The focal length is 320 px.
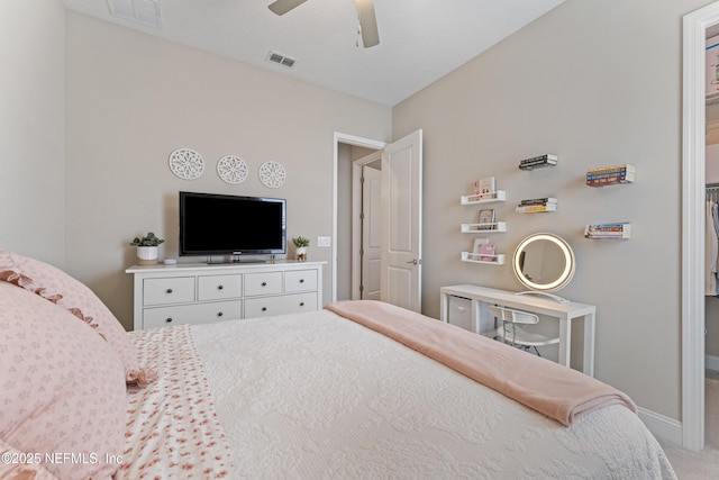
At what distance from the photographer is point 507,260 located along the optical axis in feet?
8.63

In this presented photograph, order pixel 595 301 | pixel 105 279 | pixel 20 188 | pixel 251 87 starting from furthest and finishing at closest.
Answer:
pixel 251 87 > pixel 105 279 > pixel 595 301 > pixel 20 188

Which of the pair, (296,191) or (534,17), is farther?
(296,191)

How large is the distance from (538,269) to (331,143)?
2.42 meters

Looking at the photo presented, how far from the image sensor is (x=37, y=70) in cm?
188

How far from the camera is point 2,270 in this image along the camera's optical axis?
73 centimetres

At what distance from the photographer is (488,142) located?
281 cm

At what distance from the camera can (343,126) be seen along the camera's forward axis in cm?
363

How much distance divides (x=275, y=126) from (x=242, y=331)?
2351 mm

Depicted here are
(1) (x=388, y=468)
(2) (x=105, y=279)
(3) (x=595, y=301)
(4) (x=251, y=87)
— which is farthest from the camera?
(4) (x=251, y=87)

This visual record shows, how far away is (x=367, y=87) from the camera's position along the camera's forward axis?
3484mm

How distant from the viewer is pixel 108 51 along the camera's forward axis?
253 cm

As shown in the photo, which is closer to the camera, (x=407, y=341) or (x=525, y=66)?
(x=407, y=341)

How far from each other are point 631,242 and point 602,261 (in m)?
0.19

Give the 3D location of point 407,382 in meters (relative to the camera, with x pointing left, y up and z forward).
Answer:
(-0.15, -0.46, 1.02)

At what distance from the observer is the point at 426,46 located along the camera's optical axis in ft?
9.07

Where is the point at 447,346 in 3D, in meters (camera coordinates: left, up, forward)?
(-0.35, -0.42, 1.26)

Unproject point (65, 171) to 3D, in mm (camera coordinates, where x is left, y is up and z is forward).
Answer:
(2229, 520, 2404)

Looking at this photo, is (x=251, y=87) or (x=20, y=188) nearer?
(x=20, y=188)

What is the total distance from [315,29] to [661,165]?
2.56 meters

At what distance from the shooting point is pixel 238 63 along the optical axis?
305 centimetres

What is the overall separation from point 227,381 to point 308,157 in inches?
108

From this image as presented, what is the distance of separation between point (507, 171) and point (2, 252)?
2.90 m
